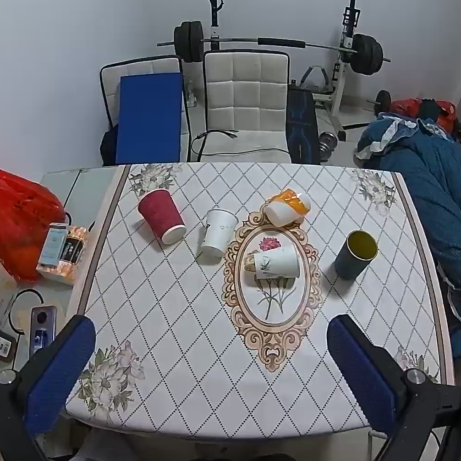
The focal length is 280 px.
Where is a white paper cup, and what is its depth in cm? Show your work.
Position in the image: (218, 231)
Opposite edges: (209, 261), (225, 210)
Apparent size = √((225 − 209)² + (261 − 210)²) = 53 px
True size ≈ 11.9 cm
Depth = focal length × true size / apparent size = 280 × 11.9 / 53 = 62.9 cm
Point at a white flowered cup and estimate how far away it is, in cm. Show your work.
Position in the image: (275, 263)
Opposite edges: (254, 265), (299, 261)
Apparent size = √((299 − 254)² + (265 − 261)²) = 45 px
True size ≈ 8.8 cm
Depth = focal length × true size / apparent size = 280 × 8.8 / 45 = 54.8 cm
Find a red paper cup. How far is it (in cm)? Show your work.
Position in the image: (161, 216)
Opposite edges: (149, 192), (174, 243)
Apparent size = √((174 − 149)² + (243 − 192)²) = 57 px
True size ≈ 13.0 cm
Depth = focal length × true size / apparent size = 280 × 13.0 / 57 = 63.9 cm
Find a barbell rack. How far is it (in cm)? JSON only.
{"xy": [277, 43], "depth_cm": 159.5}
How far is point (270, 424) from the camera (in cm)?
41.9
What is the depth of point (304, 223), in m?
0.66
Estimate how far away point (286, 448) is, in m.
0.89
